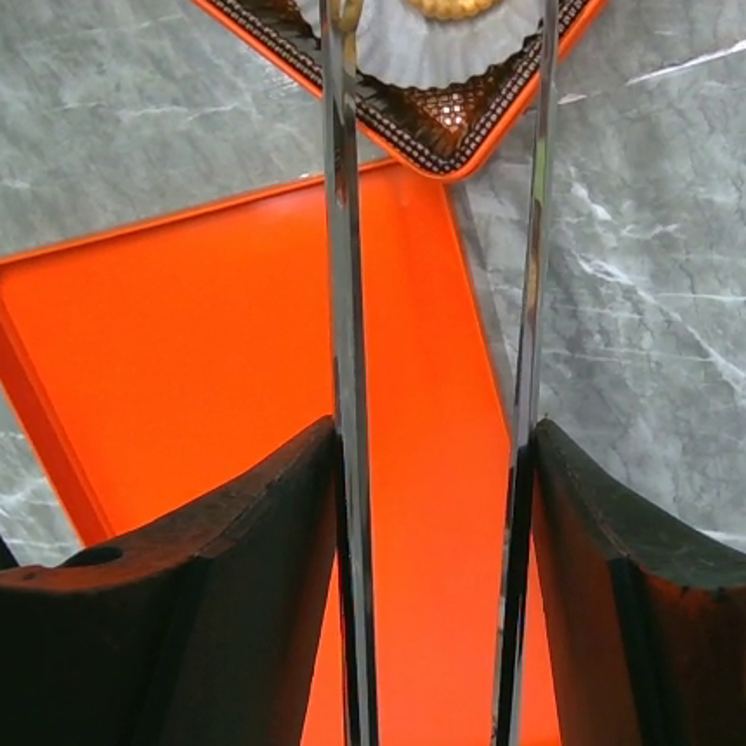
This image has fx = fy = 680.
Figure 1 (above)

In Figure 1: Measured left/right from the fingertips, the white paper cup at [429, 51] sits 0.6 cm left.
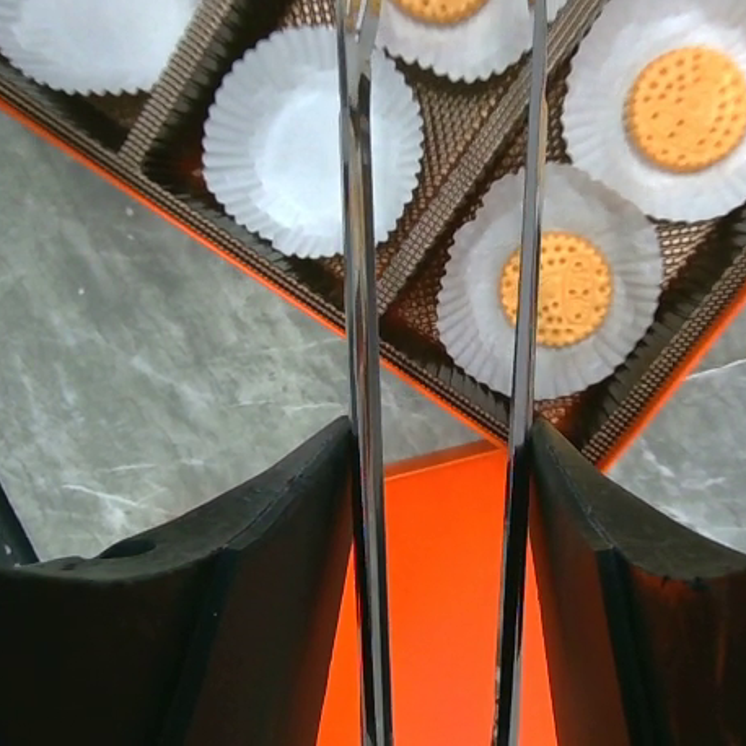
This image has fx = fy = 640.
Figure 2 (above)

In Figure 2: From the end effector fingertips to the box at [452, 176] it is 11.6 cm.
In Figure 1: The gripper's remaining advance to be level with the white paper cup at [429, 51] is 13.5 cm.
